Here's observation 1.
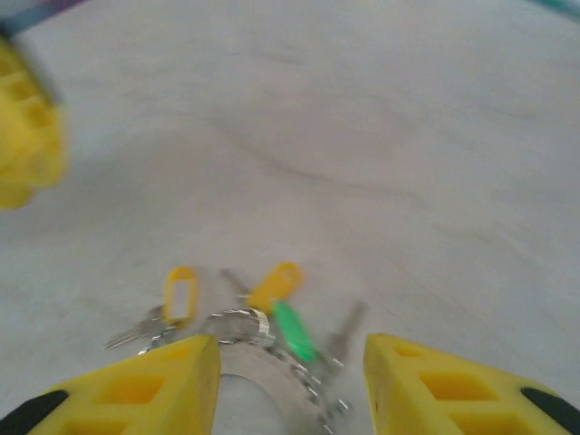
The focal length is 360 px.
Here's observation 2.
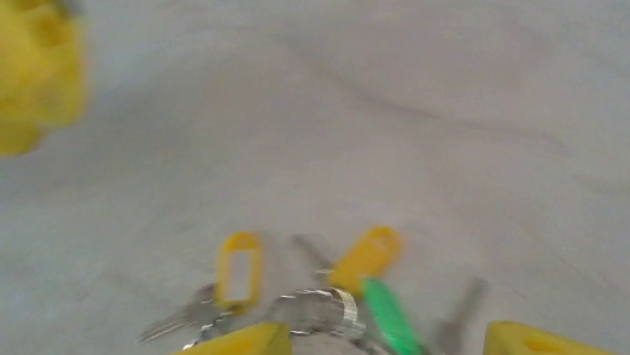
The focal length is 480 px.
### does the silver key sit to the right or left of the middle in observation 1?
left

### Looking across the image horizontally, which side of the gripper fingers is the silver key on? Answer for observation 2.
left

